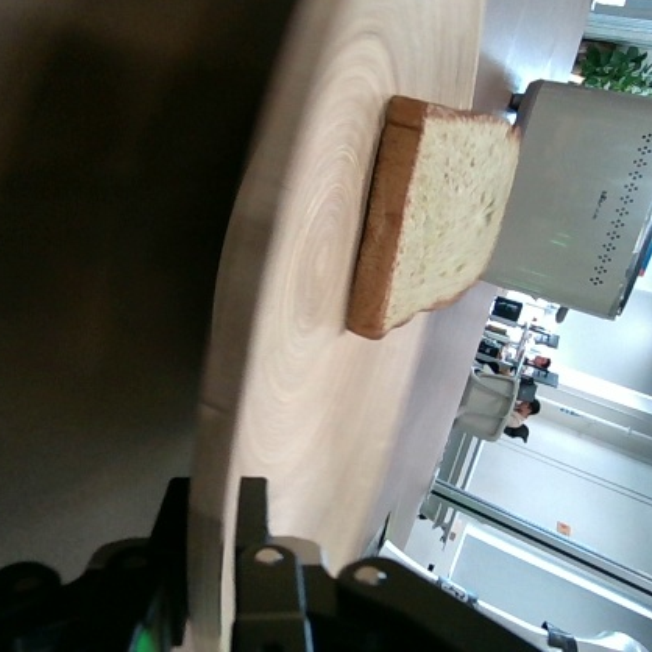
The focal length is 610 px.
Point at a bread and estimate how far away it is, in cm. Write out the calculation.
Location: (446, 161)
Edges: (413, 315), (457, 110)
Size in pixels = sqrt((457 - 413)^2 + (315 - 110)^2) = 210 px
Actual size ≈ 9.4 cm
Depth = focal length * actual size / size in pixels = 610 * 9.4 / 210 = 27.3 cm
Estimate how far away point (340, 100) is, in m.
0.20
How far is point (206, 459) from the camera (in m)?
0.13
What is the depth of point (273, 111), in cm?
13.9
